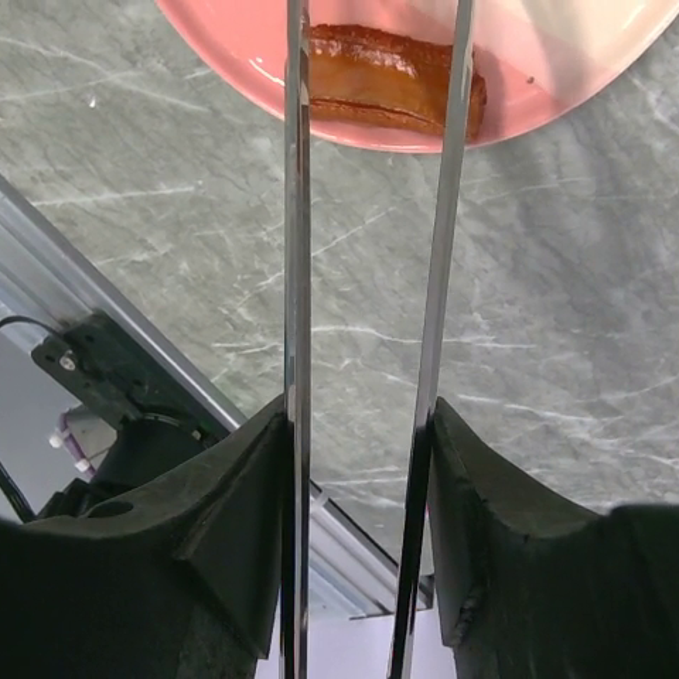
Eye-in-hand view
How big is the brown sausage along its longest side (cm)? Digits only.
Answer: 5
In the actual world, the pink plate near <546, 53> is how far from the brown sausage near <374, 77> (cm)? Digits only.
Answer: 6
